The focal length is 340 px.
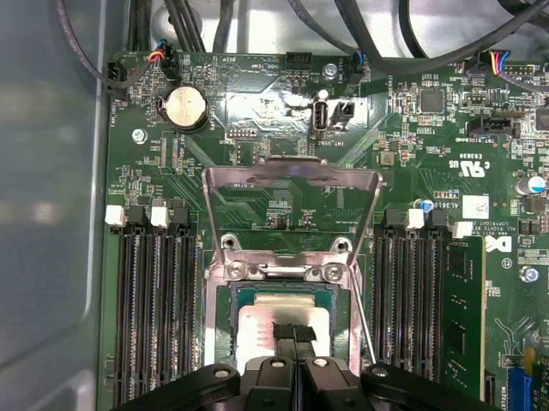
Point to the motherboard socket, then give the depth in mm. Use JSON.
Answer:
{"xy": [212, 321], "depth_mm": 166}

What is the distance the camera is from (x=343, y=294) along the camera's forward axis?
0.541 ft

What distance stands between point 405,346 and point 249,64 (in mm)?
160

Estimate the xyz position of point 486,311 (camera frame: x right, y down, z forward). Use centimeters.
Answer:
(10.6, 5.0, 16.7)

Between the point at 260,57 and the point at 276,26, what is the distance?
2.9cm

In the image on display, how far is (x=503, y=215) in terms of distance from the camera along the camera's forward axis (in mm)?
168

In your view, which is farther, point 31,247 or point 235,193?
point 235,193

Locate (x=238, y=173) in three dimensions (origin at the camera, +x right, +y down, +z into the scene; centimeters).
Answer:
(-1.2, -1.3, 11.5)

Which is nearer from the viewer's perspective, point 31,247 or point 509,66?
point 31,247

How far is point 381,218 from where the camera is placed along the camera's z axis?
169 millimetres

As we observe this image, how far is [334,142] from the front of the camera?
170 millimetres

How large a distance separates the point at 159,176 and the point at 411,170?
12.6 centimetres

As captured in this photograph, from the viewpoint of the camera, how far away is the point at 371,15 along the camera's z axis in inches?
7.31

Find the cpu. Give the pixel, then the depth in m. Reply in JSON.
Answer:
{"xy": [256, 322], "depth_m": 0.159}

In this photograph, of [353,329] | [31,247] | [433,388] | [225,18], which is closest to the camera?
[433,388]

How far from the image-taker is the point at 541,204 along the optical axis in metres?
0.166

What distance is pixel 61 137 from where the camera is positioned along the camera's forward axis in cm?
13.8

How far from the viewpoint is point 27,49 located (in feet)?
0.381

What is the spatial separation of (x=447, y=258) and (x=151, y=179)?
0.149 meters
